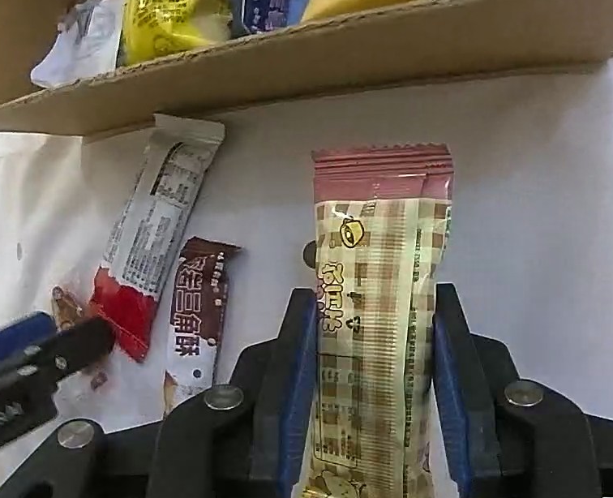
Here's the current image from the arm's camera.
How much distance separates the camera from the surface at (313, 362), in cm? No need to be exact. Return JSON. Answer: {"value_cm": 10}
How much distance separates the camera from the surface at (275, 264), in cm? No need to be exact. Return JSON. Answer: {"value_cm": 19}
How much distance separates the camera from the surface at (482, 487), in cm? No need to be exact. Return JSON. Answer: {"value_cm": 6}
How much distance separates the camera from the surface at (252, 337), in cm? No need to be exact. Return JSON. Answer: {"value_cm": 19}
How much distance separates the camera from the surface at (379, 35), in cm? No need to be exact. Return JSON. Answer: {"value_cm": 11}
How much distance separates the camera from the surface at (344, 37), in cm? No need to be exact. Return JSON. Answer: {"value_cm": 11}
